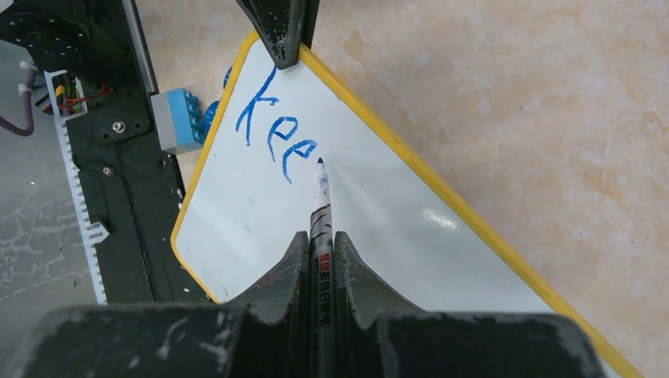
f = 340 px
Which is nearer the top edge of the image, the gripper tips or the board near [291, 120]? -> the board near [291, 120]
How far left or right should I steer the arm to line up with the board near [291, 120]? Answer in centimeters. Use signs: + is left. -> 2.1
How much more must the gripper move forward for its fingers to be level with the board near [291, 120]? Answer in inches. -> 3.2
